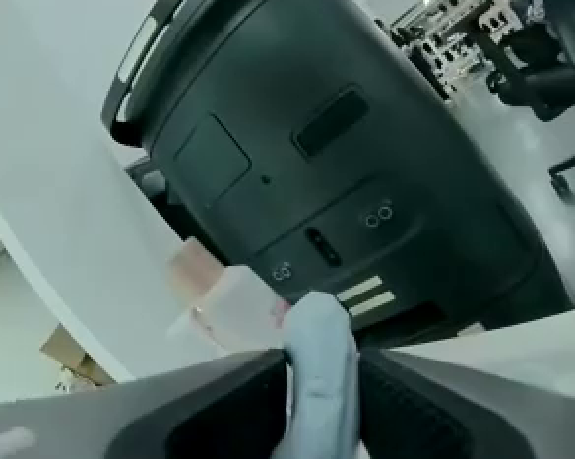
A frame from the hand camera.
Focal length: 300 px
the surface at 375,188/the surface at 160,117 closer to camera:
surface at 375,188
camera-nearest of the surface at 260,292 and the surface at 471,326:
surface at 260,292
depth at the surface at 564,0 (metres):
0.35
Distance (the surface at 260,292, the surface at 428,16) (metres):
6.08
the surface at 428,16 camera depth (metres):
4.17
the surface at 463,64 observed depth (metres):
4.23
